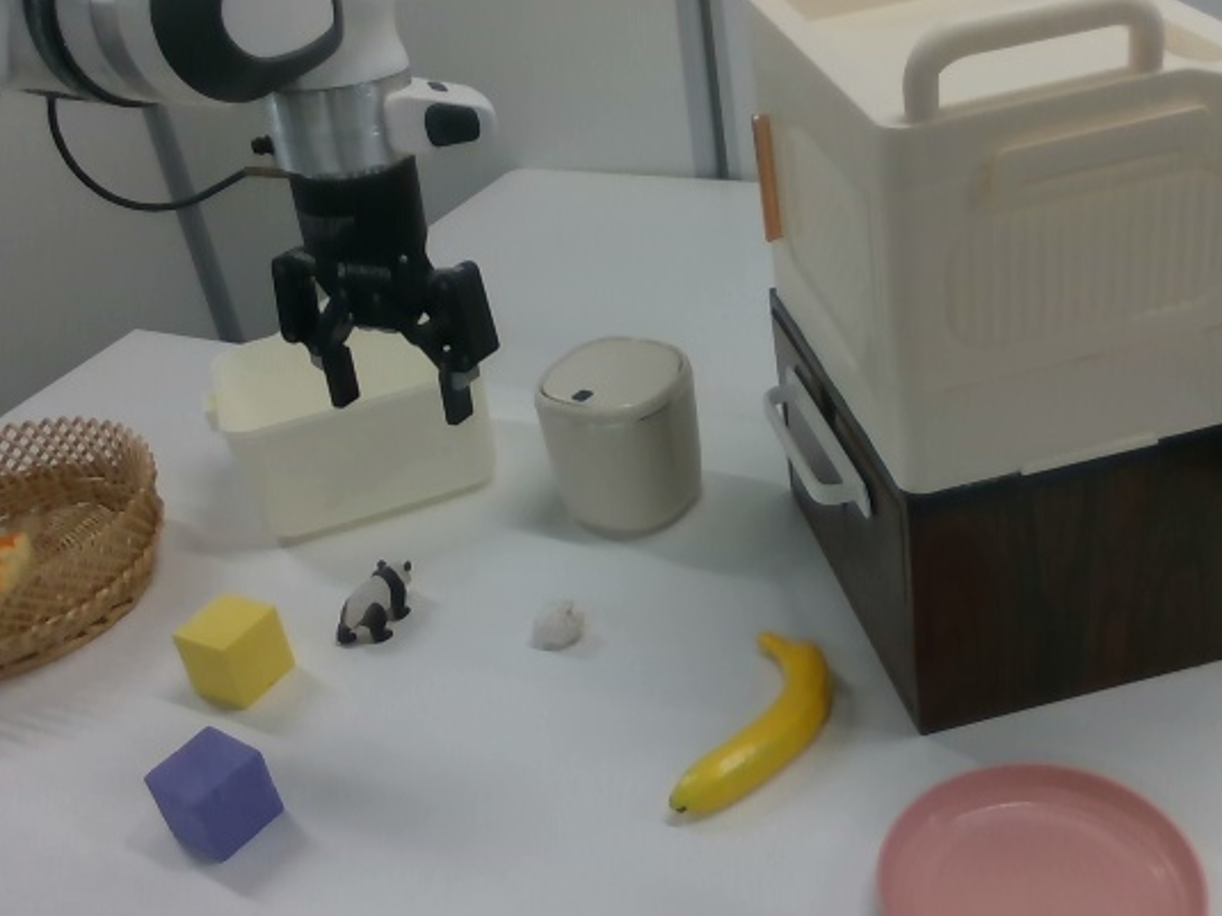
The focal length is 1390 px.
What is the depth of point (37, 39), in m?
0.712
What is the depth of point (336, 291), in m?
0.854
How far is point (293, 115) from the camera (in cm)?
77.3
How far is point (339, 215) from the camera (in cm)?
80.4
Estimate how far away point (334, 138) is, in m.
0.777
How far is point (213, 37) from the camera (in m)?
0.672
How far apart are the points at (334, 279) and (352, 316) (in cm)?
2.5
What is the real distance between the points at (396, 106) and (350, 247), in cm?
8.7
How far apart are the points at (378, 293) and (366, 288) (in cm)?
1.7
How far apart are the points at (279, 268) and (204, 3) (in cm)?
23.1
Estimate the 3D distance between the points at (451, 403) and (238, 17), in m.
0.270
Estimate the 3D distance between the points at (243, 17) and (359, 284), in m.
0.205
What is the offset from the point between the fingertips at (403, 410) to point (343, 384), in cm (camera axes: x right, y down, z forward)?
-4.1, -1.7, 1.0
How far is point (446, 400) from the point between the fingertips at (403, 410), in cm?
5.0
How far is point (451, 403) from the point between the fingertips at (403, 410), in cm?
5.3
